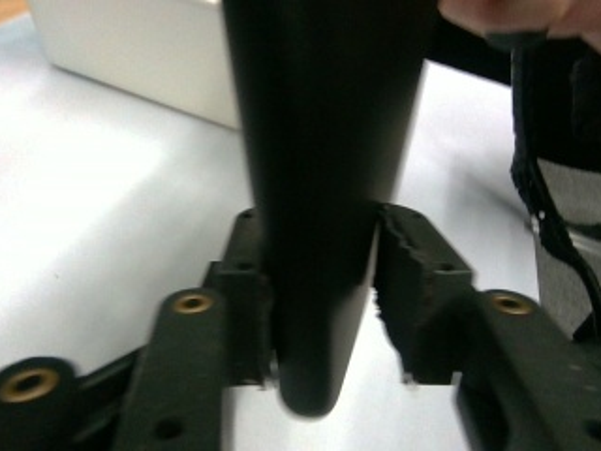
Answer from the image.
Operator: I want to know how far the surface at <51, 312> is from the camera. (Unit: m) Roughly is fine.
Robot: I'd say 0.20 m.
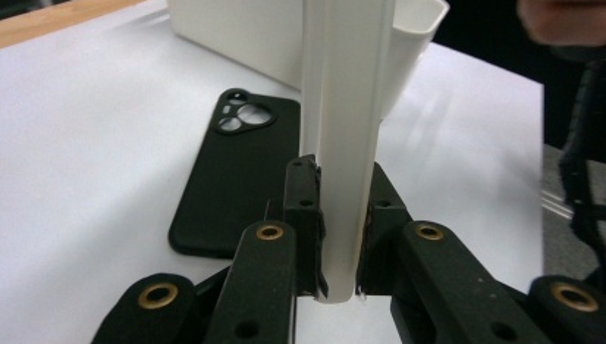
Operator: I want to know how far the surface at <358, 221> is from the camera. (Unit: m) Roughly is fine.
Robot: I'd say 0.08 m.
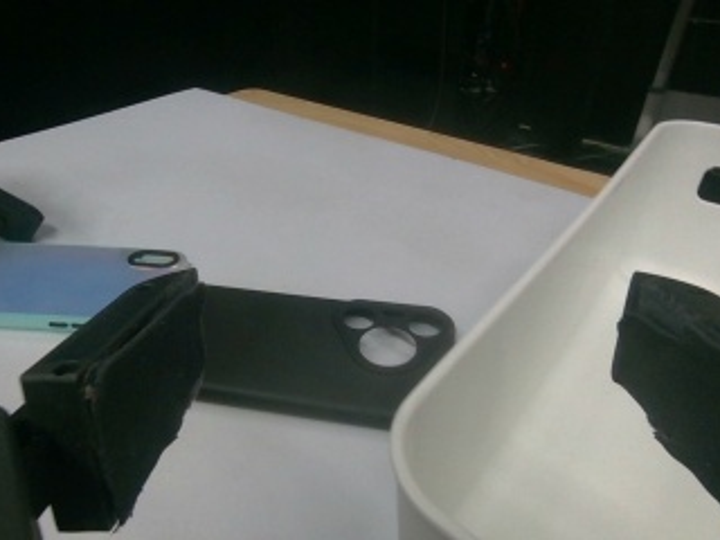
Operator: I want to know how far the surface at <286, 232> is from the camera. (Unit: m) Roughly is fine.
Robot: I'd say 0.35 m.
